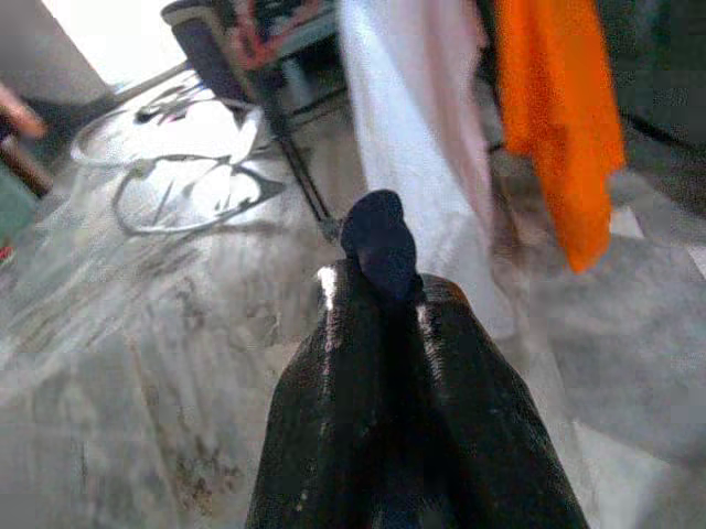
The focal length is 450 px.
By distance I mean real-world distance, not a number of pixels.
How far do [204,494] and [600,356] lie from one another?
2.505 ft

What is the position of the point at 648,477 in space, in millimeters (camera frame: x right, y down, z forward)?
(427, 312, 652)

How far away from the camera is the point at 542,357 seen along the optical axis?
0.811m

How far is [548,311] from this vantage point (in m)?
0.865

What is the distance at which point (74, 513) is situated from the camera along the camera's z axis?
0.883 metres

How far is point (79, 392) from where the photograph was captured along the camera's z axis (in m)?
1.100

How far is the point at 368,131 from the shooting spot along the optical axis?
51.5 cm

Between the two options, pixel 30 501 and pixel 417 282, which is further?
pixel 30 501

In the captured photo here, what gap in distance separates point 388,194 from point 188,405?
101.3 cm

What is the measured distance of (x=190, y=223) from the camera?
146.3cm

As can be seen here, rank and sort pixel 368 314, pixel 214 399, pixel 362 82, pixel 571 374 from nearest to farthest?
pixel 368 314 → pixel 362 82 → pixel 571 374 → pixel 214 399

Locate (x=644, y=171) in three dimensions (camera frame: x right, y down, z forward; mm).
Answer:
(649, -212, 1000)

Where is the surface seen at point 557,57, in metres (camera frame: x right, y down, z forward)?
(0.226, -0.234, 0.499)

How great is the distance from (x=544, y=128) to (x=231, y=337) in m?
0.815

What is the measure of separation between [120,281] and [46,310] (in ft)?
0.884

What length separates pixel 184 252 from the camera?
1361mm

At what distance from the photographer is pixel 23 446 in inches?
41.25

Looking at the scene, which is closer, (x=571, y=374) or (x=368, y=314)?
(x=368, y=314)

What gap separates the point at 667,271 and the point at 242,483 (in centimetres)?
89.5

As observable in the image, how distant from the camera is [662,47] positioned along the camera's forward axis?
89.4 centimetres

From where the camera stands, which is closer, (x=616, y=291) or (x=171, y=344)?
(x=616, y=291)

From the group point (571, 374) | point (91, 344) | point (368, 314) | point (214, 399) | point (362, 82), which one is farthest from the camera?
point (91, 344)

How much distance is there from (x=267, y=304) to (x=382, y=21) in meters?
0.779
